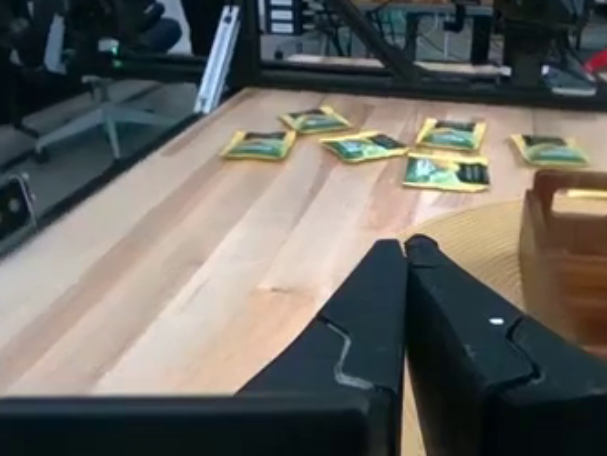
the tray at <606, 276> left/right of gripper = right
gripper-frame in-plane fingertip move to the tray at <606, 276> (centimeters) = 12.8 right, 11.3 down
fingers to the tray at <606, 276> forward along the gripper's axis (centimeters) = 19.4
